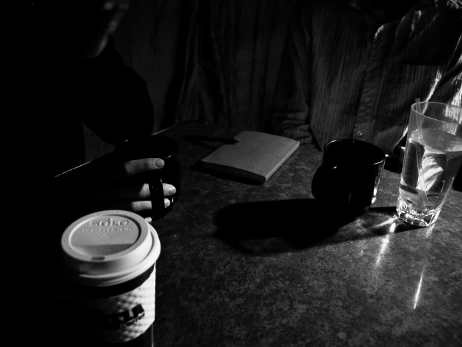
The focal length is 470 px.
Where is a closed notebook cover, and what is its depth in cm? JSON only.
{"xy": [251, 156], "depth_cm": 85.2}
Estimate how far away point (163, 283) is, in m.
0.555
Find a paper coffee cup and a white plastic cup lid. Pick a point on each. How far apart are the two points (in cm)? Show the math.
Paper coffee cup: at (113, 274), depth ≈ 39.2 cm
White plastic cup lid: at (110, 247), depth ≈ 40.8 cm
Gap across the image ≈ 2.2 cm
Depth gap = 40.8 - 39.2 = 1.6 cm
Distance = √(gap across the image² + depth gap²) = √(2.2² + 1.6²) = 2.7 cm
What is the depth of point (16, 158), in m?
1.018
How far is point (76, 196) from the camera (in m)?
0.664
